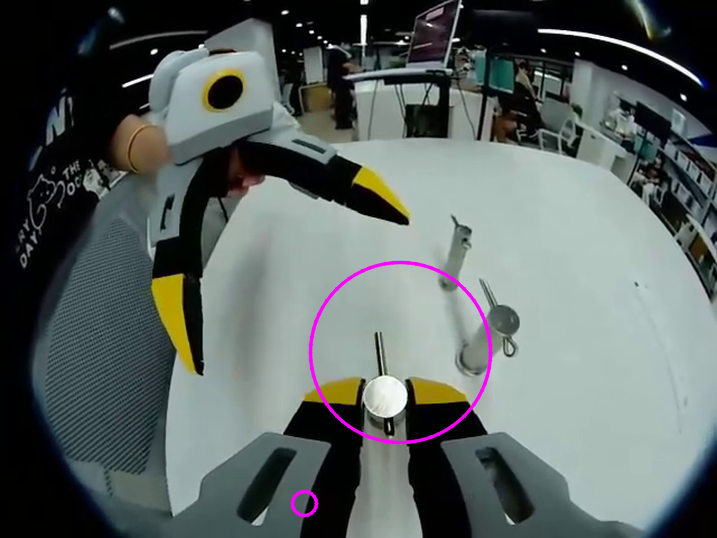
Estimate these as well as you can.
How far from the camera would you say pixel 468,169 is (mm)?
Roughly 365 millimetres.

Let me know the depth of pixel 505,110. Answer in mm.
Roughly 1430 millimetres.

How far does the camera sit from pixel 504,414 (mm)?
The depth is 128 millimetres.

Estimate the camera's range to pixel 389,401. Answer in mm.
About 89 millimetres.

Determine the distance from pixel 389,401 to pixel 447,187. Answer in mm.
Estimated: 310 millimetres.

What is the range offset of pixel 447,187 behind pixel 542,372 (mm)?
That's about 178 millimetres.

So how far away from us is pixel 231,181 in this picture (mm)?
Roughly 151 millimetres from the viewpoint.

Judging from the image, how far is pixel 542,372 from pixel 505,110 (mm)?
Just about 2191 millimetres.

